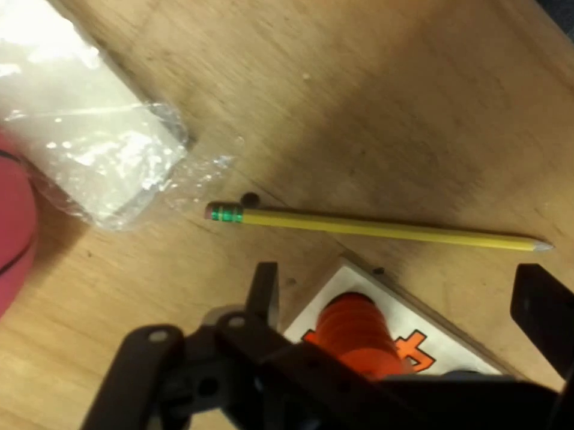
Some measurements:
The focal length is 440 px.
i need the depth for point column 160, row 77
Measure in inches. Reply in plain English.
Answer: The camera is 7.7in from point column 160, row 77.
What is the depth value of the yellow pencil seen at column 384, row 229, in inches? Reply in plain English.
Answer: Depth: 8.6in.
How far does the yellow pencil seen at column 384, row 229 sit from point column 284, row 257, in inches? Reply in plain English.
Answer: Close to 2.1in.
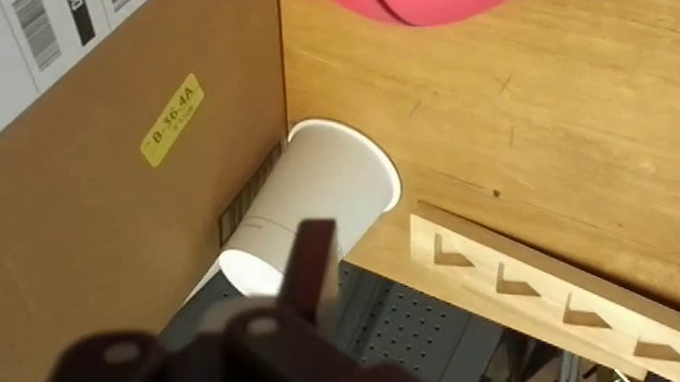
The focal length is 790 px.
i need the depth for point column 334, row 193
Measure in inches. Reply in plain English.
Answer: The camera is 20.0in from point column 334, row 193.
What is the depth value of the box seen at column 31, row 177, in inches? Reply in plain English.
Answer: Depth: 13.1in.
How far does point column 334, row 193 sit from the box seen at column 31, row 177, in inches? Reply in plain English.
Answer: Close to 8.4in.
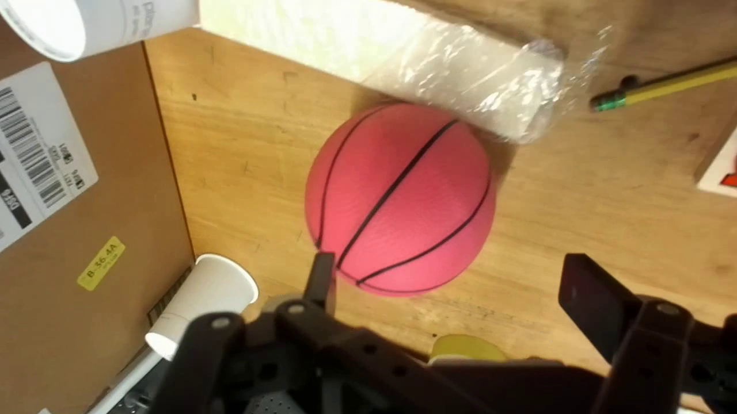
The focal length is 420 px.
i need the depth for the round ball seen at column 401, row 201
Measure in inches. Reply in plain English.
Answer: The camera is 8.3in from the round ball seen at column 401, row 201.
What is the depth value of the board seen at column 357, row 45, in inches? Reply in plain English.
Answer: Depth: 9.8in.
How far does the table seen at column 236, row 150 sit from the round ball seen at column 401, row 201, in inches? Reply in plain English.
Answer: Close to 9.0in.
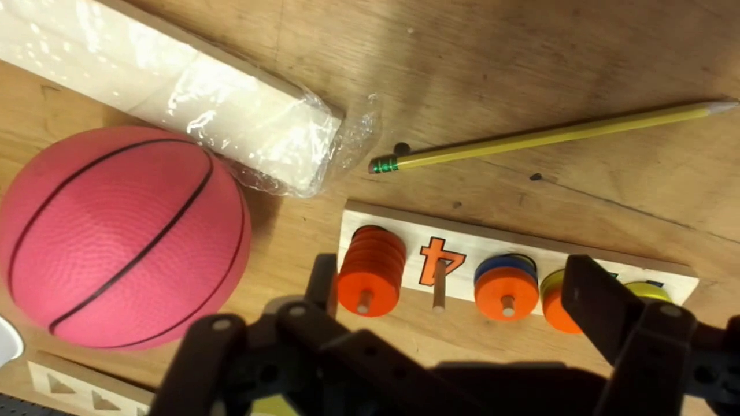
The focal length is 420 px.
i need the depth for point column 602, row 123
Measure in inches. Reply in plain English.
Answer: The camera is 8.5in from point column 602, row 123.
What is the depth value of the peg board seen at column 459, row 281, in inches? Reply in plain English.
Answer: Depth: 11.1in.
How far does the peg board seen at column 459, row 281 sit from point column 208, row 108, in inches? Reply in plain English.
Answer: Close to 7.3in.
